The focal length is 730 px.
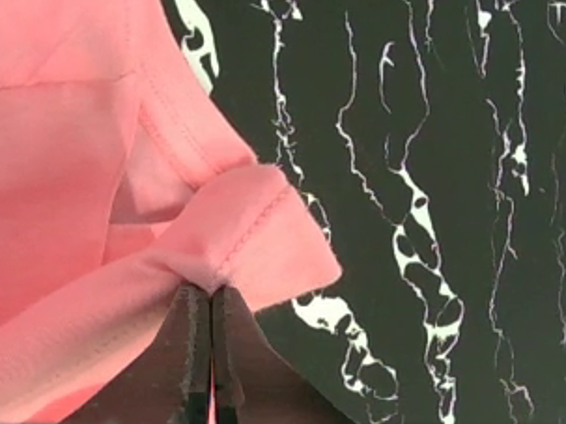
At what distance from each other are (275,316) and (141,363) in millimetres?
185

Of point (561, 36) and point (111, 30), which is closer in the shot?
point (111, 30)

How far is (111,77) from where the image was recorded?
8.30 inches

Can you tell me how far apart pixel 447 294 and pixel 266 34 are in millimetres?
157

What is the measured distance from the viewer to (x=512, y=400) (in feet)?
1.302

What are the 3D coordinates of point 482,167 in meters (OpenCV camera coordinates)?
(0.090, -0.020, 0.339)

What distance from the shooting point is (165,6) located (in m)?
0.228

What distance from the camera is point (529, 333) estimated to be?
1.288ft

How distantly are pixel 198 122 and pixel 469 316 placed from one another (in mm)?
186

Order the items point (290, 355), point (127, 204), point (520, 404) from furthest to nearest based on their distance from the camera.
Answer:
point (520, 404) → point (290, 355) → point (127, 204)

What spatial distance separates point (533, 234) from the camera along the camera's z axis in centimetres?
37.4

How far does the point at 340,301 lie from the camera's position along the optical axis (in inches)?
11.92

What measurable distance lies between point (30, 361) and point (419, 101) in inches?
7.70

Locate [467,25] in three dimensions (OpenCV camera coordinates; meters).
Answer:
(0.077, -0.078, 0.313)

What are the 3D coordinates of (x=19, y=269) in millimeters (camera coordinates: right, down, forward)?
(-78, 17, 210)

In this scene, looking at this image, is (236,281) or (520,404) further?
(520,404)

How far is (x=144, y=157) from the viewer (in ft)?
0.749

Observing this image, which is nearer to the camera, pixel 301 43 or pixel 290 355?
pixel 301 43

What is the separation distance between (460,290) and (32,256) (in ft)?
0.686

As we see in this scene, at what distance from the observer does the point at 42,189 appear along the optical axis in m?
0.208

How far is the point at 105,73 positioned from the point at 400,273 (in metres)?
0.166

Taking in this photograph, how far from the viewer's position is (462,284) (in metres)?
0.349

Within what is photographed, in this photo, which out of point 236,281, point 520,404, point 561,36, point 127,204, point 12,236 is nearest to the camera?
point 236,281
